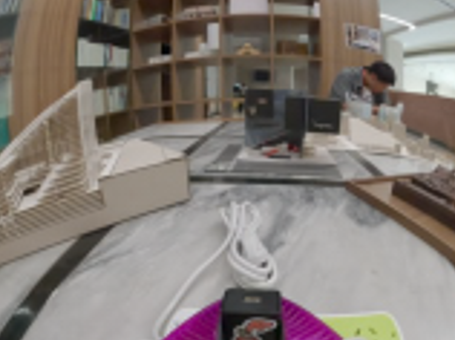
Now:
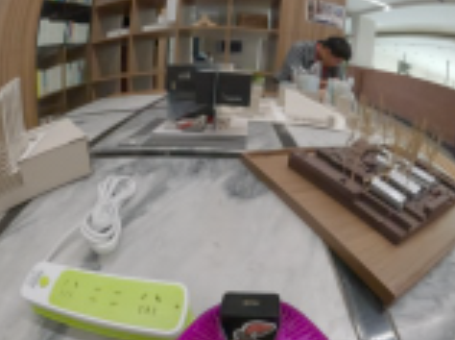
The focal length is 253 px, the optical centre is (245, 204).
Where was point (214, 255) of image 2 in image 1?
[378, 282]
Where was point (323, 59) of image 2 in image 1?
[370, 85]
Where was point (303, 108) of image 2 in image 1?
[370, 136]
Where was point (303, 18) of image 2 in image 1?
[344, 44]
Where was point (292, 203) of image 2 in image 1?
[416, 228]
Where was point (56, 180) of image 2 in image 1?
[147, 204]
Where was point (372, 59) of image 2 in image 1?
[403, 81]
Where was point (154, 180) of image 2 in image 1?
[271, 208]
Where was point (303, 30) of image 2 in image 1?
[345, 56]
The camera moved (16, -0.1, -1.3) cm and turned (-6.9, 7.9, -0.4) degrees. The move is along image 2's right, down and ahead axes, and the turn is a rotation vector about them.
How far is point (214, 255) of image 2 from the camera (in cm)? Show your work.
In image 1: (378, 282)
Lens distortion: too large to triangulate
Depth ≈ 30.7 cm
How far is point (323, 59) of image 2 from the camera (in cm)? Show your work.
In image 1: (370, 85)
Lens distortion: too large to triangulate
Depth ≈ 167.0 cm
